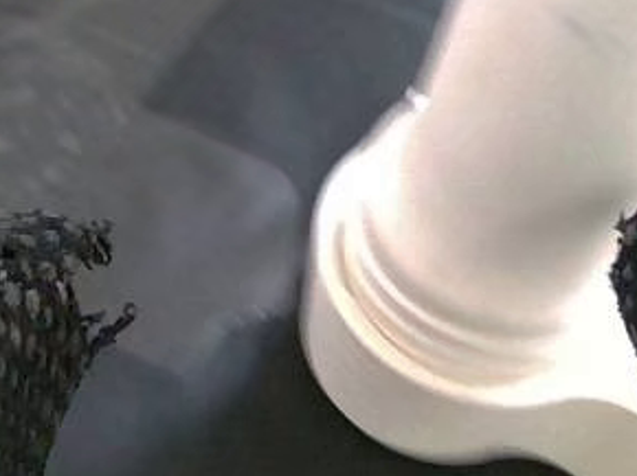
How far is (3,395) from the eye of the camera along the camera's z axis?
0.07 metres

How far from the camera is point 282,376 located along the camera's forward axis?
19.8 cm

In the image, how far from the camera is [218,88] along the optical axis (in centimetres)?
24.7

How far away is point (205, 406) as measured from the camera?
19.3 centimetres

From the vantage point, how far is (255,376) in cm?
19.8

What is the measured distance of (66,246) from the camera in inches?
3.52

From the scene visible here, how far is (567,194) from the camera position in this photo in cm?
11.4

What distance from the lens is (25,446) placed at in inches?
3.02

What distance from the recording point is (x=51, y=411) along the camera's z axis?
8.4 centimetres

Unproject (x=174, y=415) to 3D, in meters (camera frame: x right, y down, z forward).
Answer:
(-0.032, 0.039, 0.191)
